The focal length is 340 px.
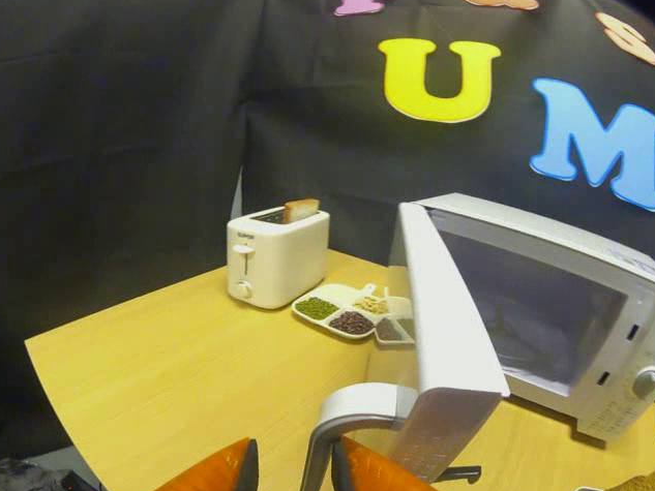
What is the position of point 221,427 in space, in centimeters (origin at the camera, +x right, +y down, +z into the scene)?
(-12.2, 23.8, 32.4)

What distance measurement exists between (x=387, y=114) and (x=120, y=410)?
92.8 centimetres

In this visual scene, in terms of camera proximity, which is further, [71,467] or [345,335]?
[71,467]

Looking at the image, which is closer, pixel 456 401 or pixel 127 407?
pixel 456 401

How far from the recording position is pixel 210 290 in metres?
0.690

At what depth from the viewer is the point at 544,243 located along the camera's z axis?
1.042 feet

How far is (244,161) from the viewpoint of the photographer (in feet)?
3.748

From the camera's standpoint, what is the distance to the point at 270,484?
0.251 metres

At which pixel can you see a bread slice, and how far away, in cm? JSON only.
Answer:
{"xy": [299, 210], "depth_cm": 64.7}

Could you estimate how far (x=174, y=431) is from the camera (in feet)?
1.005

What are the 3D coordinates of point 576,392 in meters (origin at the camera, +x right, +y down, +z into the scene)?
(0.335, 0.192, 0.312)

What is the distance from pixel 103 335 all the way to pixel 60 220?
0.447 metres

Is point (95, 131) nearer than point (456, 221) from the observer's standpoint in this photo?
No

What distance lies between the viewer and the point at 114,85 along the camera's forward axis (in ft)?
2.231

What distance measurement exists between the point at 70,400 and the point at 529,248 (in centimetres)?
62.3

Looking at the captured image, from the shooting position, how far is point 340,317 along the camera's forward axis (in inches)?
23.05

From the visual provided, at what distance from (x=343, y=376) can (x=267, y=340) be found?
14.8 cm

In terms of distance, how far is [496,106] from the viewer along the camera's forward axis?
0.684 metres
